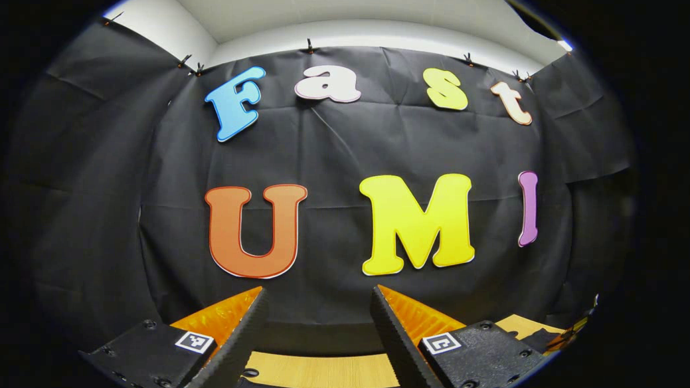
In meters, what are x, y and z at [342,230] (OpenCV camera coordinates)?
(-0.006, 0.109, 0.548)

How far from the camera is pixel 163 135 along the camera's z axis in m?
0.556

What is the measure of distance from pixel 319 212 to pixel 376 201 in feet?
0.516

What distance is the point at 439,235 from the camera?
0.547 metres

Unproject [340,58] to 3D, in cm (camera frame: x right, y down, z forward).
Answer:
(-0.3, -62.4, 70.1)

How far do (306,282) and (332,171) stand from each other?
13.74 inches

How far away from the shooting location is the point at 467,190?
58.3 centimetres

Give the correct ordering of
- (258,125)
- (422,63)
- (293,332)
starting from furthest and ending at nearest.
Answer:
(422,63) > (258,125) > (293,332)

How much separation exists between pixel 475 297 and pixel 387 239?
0.393m

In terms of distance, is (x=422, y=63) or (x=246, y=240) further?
(x=422, y=63)

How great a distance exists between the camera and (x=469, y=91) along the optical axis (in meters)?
0.697

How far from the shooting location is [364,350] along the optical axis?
481 millimetres

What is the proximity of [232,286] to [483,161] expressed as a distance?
0.919 metres

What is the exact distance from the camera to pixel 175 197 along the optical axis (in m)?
0.522

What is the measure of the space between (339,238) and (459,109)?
685mm

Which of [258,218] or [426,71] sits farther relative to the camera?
[426,71]

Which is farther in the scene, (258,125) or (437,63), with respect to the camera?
(437,63)

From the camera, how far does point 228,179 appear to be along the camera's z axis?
570mm

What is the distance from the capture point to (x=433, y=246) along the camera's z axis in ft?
1.768

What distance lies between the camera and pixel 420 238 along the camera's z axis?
1.777ft

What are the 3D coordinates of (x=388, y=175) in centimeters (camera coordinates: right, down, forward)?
(12.1, -6.0, 58.4)

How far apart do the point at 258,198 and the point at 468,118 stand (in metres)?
0.797

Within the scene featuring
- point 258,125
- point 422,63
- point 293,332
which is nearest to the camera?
point 293,332
